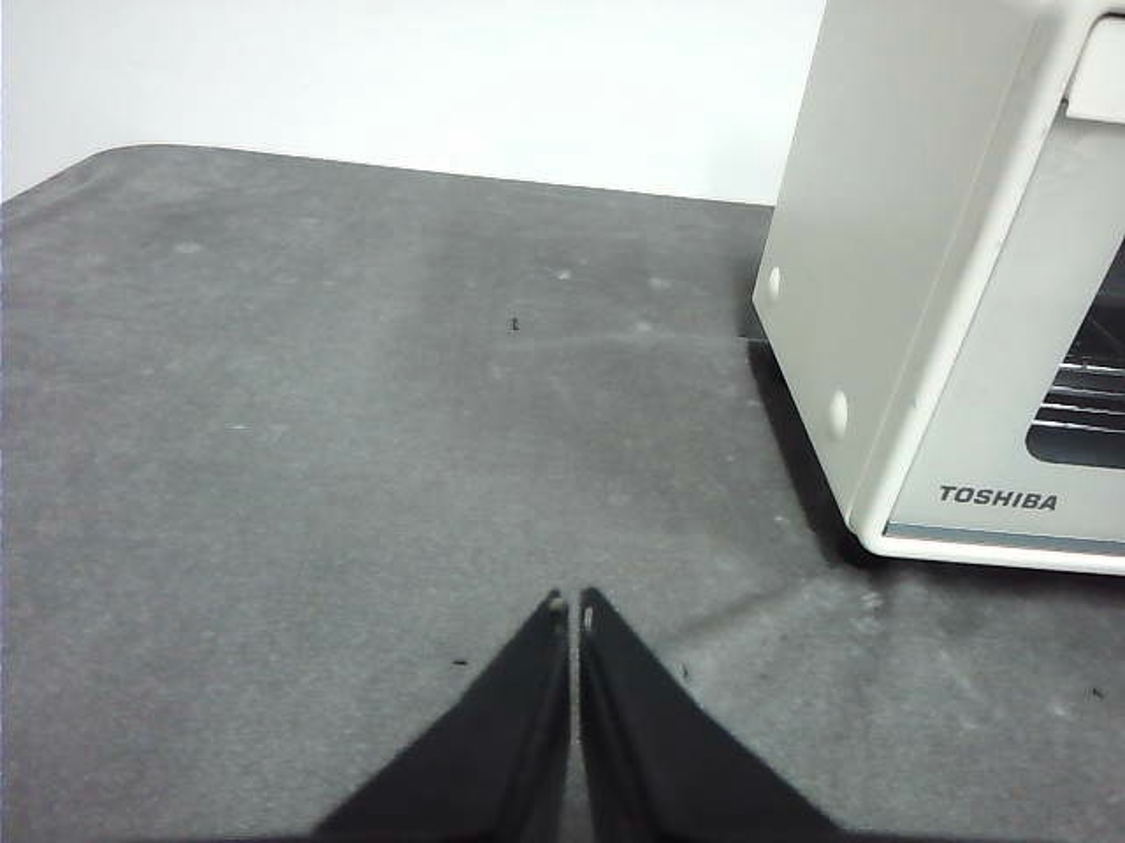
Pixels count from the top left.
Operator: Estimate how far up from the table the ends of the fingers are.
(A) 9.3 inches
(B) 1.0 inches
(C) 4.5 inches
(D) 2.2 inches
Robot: C
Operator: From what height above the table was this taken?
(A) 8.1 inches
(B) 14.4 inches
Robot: A
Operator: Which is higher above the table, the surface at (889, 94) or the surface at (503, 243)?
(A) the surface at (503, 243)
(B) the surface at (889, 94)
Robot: B
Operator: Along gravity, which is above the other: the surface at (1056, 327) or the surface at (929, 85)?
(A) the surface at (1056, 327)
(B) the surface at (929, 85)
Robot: B
